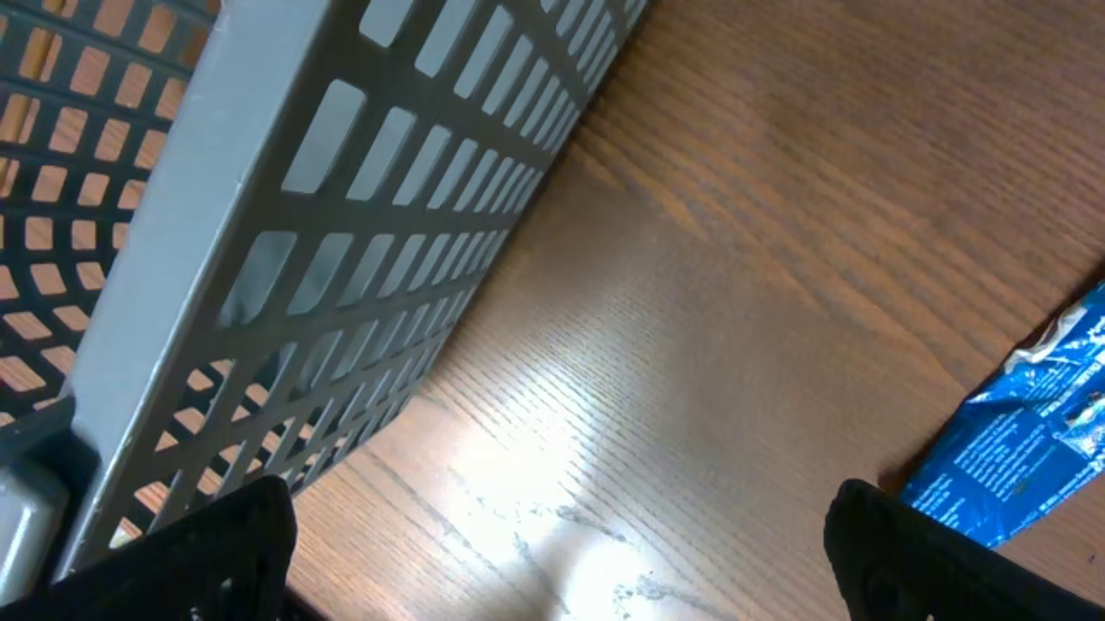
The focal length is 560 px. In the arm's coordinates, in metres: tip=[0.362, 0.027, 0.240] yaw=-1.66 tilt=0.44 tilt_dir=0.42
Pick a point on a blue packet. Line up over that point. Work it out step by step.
Blue packet: pixel (1019, 451)
Where the gripper would land: (650, 338)
Offset right in the image: about 0.184 m
Offset up in the image: about -0.047 m
Image right, in the arm's axes = (cos(yaw), sin(yaw)) = (cos(-1.66), sin(-1.66)) = (-0.089, -0.996)
Image up, in the arm's axes = (-sin(yaw), cos(yaw)) = (0.996, -0.089)
Move = offset right * image right + offset up * image up = 0.184 * (-0.089, -0.996) + (-0.047) * (0.996, -0.089) = (-0.063, -0.179) m
New position = tip + move = (0.362, 0.027) + (-0.063, -0.179) = (0.299, -0.152) m
Distance to move = sqrt((-0.063)^2 + (-0.179)^2) = 0.190 m
Lined up already (within 0.02 m)? 0.190 >= 0.02, so no
